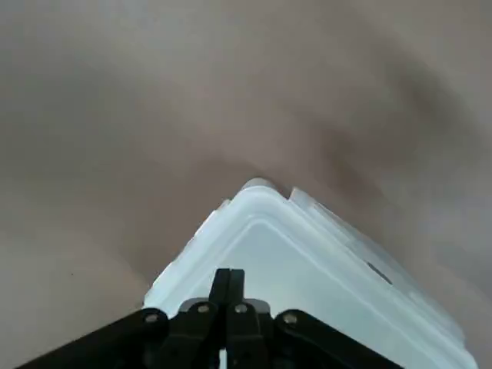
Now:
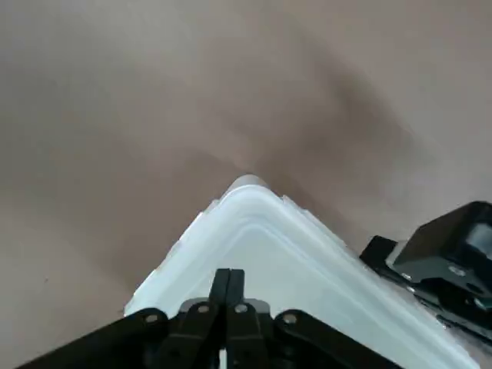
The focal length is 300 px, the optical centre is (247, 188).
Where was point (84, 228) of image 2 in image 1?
[105, 225]
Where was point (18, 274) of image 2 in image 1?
[44, 266]
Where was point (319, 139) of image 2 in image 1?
[329, 145]
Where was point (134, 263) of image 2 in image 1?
[150, 259]
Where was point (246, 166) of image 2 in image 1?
[258, 169]
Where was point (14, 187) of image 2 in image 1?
[44, 185]
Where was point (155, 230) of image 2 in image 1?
[171, 228]
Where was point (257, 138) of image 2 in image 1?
[269, 143]
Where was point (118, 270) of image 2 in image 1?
[135, 265]
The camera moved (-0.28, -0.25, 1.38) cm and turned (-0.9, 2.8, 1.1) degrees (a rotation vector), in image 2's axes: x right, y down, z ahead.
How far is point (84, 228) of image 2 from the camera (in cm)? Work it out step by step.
Match in image 1: (105, 225)
Lens distortion: small
With the camera's turn undone = (105, 225) rotated by (0.9, -2.8, -1.1) degrees = (88, 224)
Disparity in x = 88 - 84 = 4 px, too small to triangulate
Estimated depth ≈ 29.2 cm
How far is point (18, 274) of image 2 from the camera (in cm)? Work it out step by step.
Match in image 1: (44, 266)
Lens distortion: small
With the camera's turn undone = (44, 266) rotated by (0.9, -2.8, -1.1) degrees = (24, 268)
Disparity in x = 24 - 18 = 6 px, too small to triangulate
Estimated depth ≈ 30.2 cm
